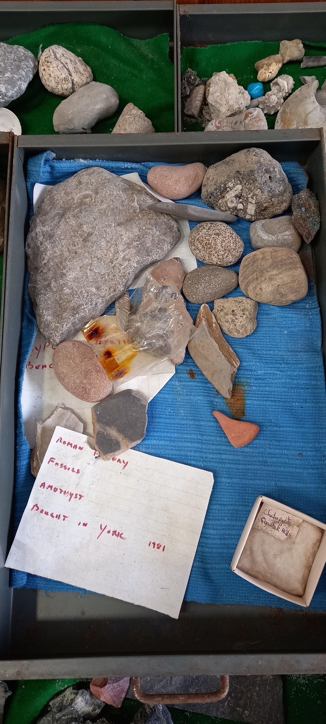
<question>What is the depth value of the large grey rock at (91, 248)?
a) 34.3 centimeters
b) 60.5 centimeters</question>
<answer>a</answer>
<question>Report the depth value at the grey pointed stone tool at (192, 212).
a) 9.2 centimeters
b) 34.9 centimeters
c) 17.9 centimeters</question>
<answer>b</answer>
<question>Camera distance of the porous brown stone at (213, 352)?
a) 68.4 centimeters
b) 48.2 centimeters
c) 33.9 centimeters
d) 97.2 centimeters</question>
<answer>c</answer>
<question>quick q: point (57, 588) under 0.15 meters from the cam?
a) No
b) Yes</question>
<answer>a</answer>
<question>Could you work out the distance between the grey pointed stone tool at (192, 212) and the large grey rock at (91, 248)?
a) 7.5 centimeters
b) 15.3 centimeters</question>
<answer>a</answer>
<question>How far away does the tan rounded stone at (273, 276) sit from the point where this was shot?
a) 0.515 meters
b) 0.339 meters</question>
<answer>b</answer>
